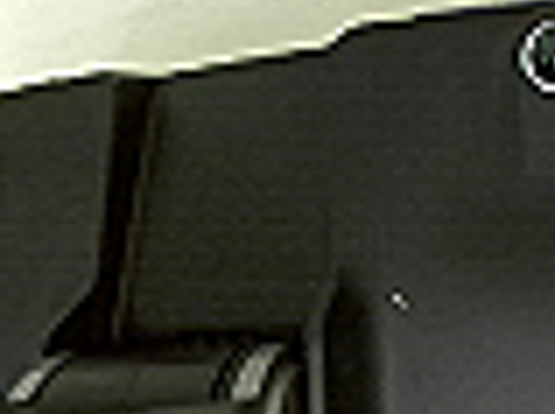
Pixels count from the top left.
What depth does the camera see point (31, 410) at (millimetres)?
Maybe 388mm.
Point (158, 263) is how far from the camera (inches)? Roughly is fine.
About 21in from the camera.
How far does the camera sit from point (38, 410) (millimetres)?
I'd estimate 388mm.
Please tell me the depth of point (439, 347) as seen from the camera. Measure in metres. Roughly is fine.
0.40m, roughly.
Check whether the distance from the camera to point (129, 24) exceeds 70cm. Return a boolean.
true
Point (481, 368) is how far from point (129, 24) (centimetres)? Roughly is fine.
Around 71cm.
